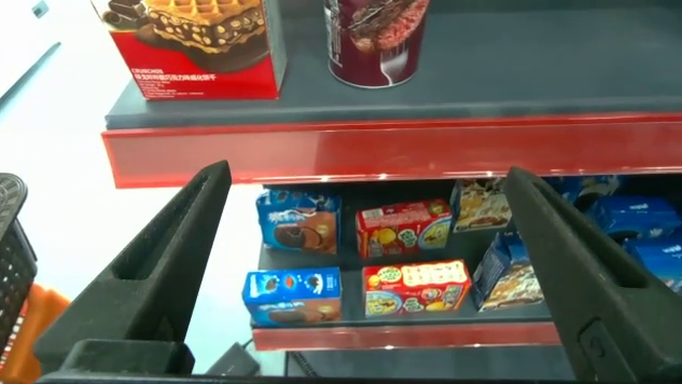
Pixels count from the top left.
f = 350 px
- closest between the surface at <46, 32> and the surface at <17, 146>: The surface at <17, 146>.
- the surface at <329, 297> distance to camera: 0.50 m.
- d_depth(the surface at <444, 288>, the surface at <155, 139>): 0.28 m.
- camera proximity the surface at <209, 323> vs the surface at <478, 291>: The surface at <478, 291>.
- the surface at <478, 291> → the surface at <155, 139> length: 0.51 m.
